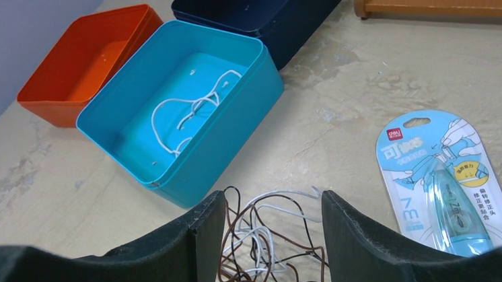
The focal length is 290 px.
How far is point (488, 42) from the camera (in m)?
0.273
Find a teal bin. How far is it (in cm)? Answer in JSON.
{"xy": [192, 55], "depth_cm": 42.1}
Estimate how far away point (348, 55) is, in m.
0.324
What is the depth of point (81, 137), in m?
0.426
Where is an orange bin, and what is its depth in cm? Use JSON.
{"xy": [105, 35], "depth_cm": 51.5}
